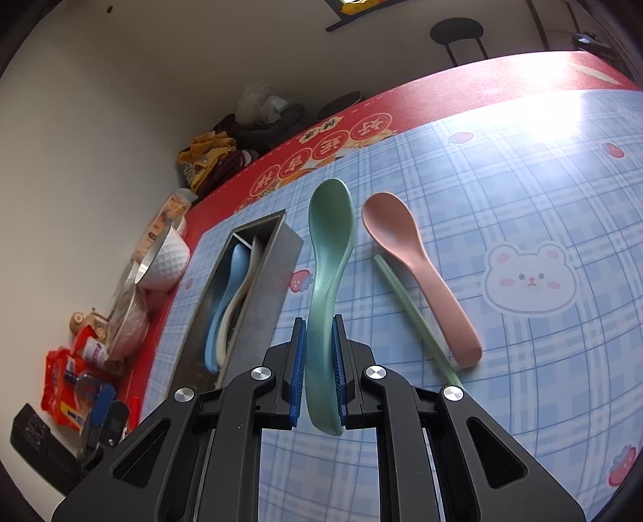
Prompt: How far would I have to move to get from the surface at (x=452, y=195) to the surface at (x=426, y=331) in a straight line? Roughly is fine. Tell me briefly.
Response: Best guess: 115 mm.

Prompt: how far away is the surface at (x=287, y=59) from the surface at (x=324, y=444)
Roughly is fine. Tell me briefly.
Response: About 1273 mm, straight-line.

Prompt: What is the distance between the camera and the surface at (x=287, y=59)? Roughly is fine. Tell me briefly.
Response: Maybe 829 mm.

Prompt: Out of the surface at (x=122, y=339) and the surface at (x=452, y=195), which one is the farther away? Answer in a sentence.
Response: The surface at (x=122, y=339) is further.

Prompt: How far back from the lens is the surface at (x=413, y=262)? Roughly is fine. Answer in a sentence.
Response: It's roughly 148 mm from the lens.

